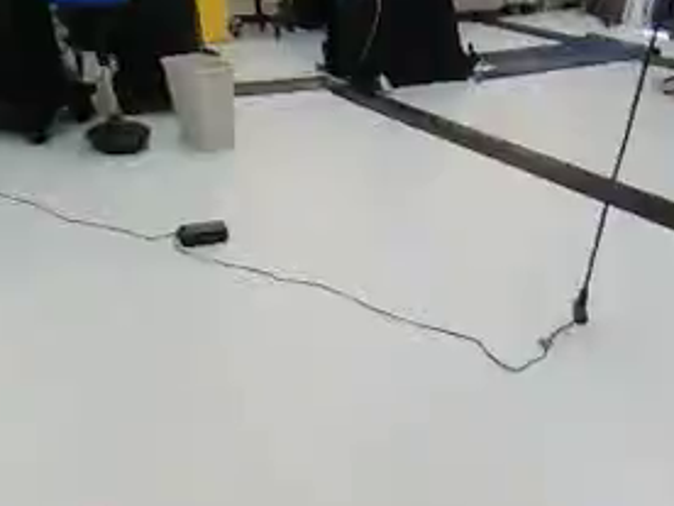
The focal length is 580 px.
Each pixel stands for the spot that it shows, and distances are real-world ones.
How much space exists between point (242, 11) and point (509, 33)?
2.830 metres

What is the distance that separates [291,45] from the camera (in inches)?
241.29

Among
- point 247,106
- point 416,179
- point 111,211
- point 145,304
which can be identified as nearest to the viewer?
point 145,304

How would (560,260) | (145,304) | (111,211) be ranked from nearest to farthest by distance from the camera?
1. (145,304)
2. (560,260)
3. (111,211)

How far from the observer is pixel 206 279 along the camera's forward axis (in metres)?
2.110

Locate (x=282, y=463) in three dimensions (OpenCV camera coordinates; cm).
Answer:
(-13.3, 49.0, 131.2)

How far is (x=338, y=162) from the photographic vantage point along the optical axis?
128.74 inches

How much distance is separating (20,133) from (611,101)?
3932mm

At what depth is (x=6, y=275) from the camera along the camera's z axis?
2.117 meters

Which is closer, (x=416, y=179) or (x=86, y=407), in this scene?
(x=86, y=407)

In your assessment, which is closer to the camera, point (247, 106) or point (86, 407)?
point (86, 407)

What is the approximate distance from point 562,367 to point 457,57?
12.257ft

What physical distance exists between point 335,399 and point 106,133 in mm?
2345

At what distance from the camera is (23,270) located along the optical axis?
215.2 centimetres

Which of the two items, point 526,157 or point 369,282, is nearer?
point 369,282

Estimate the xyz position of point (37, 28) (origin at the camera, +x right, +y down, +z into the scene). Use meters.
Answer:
(-1.549, -1.120, 3.378)

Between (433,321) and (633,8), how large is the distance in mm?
7086

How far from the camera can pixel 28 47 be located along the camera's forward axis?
3.319 m

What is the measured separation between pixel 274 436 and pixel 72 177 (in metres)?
2.102

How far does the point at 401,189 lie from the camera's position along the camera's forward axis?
9.655ft

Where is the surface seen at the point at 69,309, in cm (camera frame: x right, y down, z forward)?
(-88.3, 18.4, 193.1)

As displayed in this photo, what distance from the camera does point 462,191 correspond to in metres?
2.932

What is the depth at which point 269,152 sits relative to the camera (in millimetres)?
3386
